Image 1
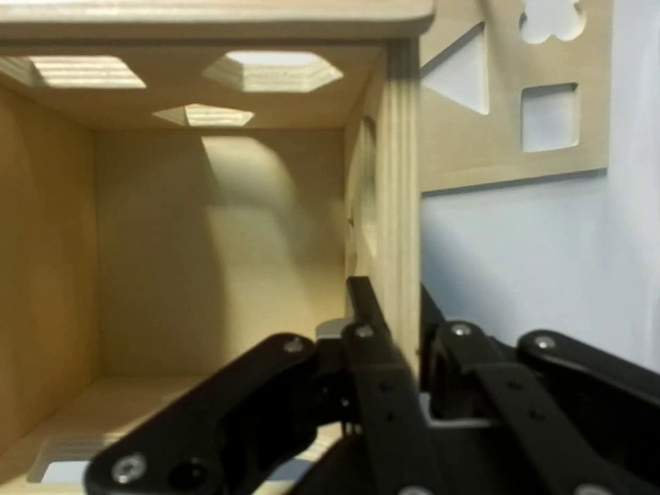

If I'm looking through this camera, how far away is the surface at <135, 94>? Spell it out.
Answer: eighteen centimetres
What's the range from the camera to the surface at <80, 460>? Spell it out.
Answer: seventeen centimetres
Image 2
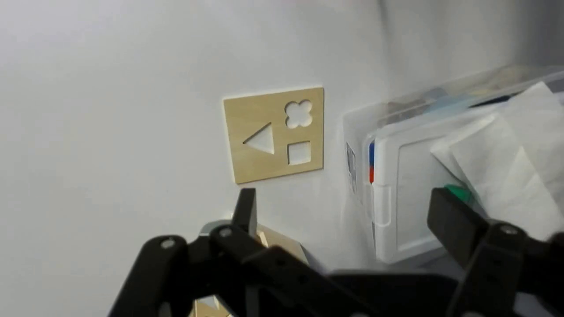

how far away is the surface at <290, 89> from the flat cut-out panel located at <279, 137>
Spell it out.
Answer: seven centimetres
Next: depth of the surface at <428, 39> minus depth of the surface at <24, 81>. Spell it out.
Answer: ten centimetres
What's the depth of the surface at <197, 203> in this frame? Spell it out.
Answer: forty-six centimetres
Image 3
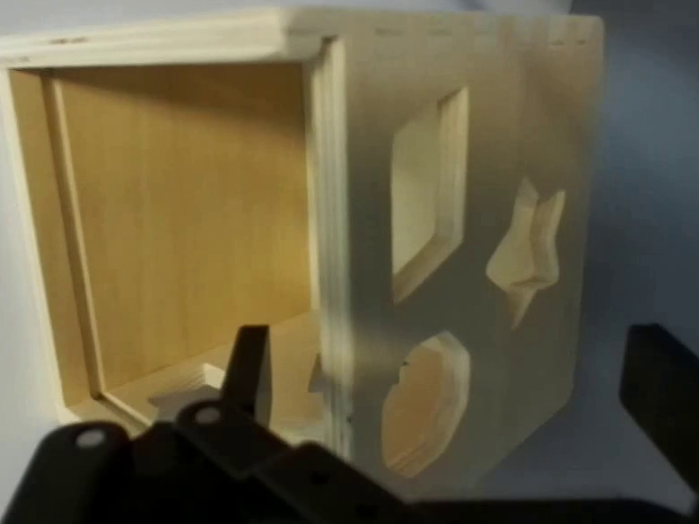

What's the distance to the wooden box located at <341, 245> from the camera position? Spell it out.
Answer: fourteen centimetres
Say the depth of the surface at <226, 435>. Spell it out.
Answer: eleven centimetres
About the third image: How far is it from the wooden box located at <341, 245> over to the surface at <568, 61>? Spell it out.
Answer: ten centimetres
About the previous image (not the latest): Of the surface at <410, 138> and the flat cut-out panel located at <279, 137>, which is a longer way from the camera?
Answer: the flat cut-out panel located at <279, 137>
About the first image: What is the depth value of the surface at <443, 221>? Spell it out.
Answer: thirty centimetres
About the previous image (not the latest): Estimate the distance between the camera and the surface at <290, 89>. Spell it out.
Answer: forty-one centimetres
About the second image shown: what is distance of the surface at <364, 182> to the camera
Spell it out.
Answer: forty-two centimetres
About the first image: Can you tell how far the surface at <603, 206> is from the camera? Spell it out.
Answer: thirty-one centimetres
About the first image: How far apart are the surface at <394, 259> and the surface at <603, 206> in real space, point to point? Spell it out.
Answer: twenty-two centimetres
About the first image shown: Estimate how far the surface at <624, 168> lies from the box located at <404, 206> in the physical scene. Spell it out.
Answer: twenty-three centimetres
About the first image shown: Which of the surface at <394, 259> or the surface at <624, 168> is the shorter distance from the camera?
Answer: the surface at <394, 259>
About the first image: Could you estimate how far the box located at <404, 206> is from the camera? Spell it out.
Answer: fourteen centimetres
